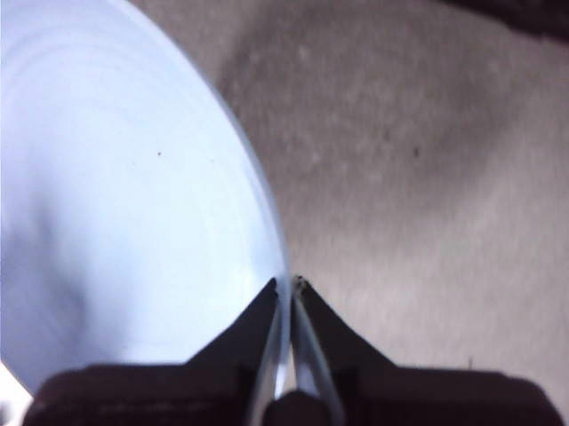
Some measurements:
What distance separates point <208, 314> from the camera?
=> 167 millimetres
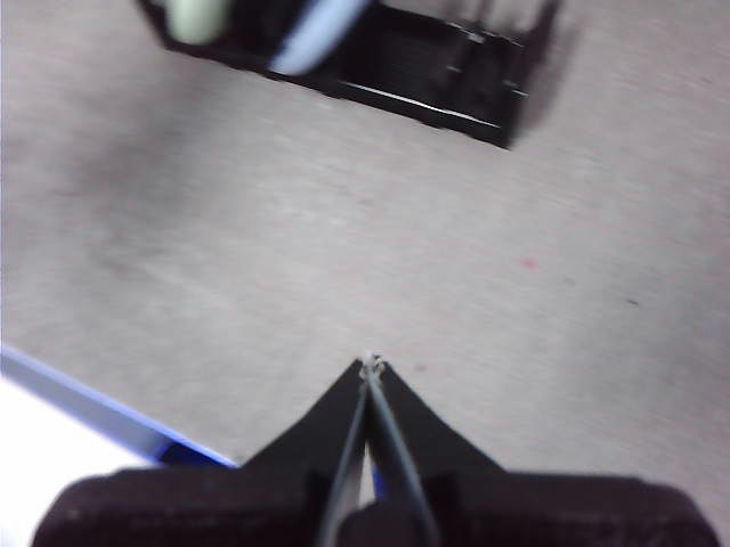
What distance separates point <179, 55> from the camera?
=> 561 millimetres
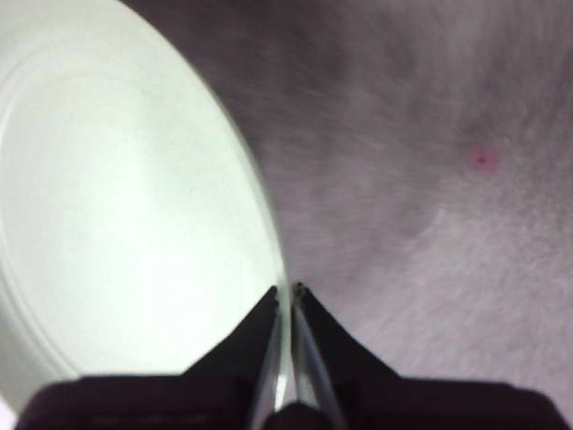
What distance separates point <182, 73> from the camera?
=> 152 millimetres
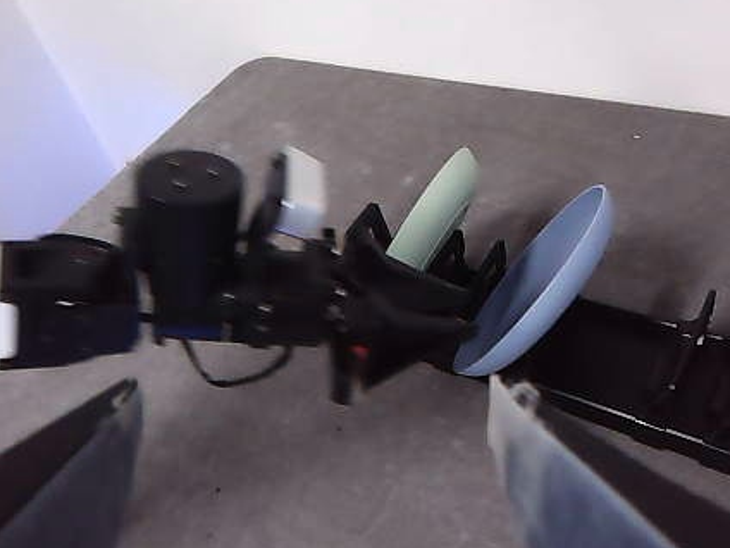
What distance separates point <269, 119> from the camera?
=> 1088 millimetres
